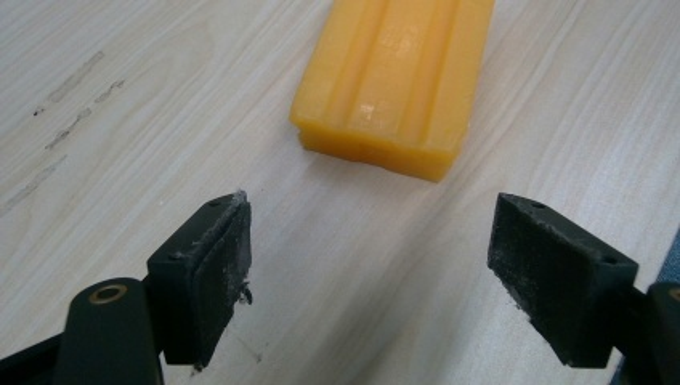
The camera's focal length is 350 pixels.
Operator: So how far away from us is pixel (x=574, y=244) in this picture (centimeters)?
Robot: That's 7.0cm.
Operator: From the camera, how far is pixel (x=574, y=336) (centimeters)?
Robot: Roughly 6.9cm.
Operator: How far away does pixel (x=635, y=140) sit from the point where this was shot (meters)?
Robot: Maybe 0.159m.
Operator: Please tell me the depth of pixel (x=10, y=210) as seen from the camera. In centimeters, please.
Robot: Maybe 17.2cm.
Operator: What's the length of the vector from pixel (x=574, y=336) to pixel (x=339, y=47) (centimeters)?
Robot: Estimated: 13.0cm.
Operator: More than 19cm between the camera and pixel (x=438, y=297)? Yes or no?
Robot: No
